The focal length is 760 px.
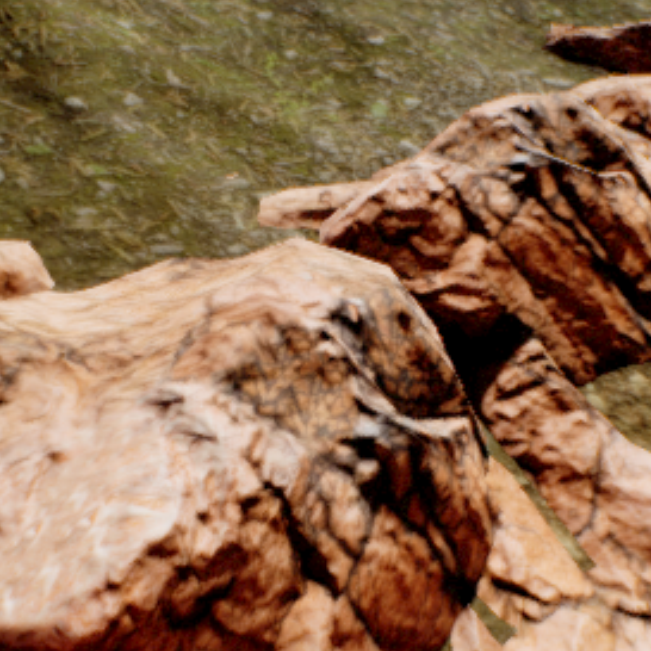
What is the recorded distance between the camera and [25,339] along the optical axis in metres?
21.9

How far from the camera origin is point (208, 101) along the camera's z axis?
127 feet

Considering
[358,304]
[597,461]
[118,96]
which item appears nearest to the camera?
[358,304]

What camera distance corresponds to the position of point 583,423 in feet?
84.9

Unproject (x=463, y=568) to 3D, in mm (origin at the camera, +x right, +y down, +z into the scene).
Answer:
(3845, 6836, 21162)

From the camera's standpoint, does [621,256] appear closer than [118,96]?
Yes

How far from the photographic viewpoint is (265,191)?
34.8 metres

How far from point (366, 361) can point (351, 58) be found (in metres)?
30.2

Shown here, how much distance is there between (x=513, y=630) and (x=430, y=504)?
4719mm

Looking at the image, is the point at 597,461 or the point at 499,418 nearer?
the point at 597,461

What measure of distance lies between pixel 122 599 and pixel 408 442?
8.14 meters

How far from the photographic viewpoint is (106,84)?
36984 mm

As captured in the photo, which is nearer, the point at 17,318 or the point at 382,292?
the point at 382,292

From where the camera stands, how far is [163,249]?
30.1 metres

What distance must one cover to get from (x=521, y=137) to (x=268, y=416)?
18916mm

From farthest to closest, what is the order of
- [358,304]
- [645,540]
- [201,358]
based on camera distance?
[645,540], [358,304], [201,358]

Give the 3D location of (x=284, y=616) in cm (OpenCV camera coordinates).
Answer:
(-90, 642, 1648)

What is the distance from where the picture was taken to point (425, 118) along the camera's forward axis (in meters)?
42.6

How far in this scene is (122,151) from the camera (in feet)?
111

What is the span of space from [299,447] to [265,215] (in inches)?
677

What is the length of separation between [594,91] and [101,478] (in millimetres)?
38713

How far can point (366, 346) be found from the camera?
21.2 metres

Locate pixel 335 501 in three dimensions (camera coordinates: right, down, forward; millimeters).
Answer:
(206, 4143, 17628)
